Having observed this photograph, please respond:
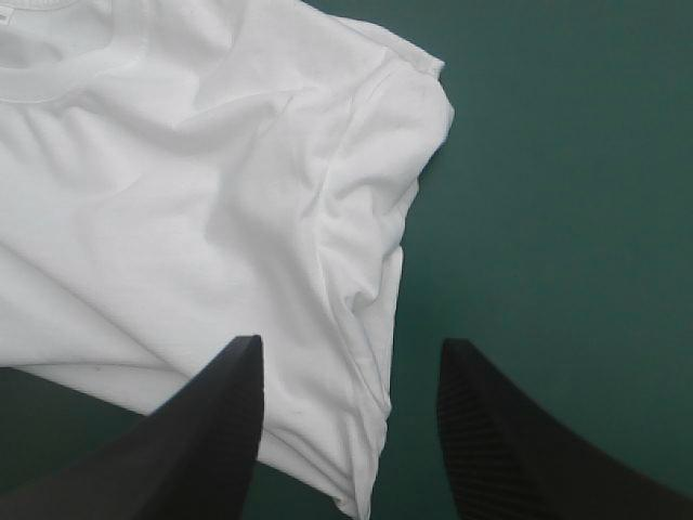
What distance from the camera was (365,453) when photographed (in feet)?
0.982

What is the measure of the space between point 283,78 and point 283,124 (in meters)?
0.028

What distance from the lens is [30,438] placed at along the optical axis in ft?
1.089

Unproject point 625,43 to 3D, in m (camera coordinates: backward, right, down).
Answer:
(-0.314, 0.163, -0.111)

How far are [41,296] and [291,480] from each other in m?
0.181

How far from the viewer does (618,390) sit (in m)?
0.303

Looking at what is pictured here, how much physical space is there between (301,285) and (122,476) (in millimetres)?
253

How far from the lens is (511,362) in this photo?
310 mm

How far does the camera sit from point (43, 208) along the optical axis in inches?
12.62

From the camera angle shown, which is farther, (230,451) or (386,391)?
(386,391)

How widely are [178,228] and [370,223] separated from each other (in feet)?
0.380

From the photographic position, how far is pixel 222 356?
10.5cm

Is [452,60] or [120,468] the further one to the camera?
[452,60]

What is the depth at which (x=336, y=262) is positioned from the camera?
0.315 meters

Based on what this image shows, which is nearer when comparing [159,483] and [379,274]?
[159,483]

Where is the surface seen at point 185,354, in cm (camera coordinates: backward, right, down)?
(-31.4, -9.3, 7.0)

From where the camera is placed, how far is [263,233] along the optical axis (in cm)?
32.2

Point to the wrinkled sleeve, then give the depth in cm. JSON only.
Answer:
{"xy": [358, 216], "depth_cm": 31.0}
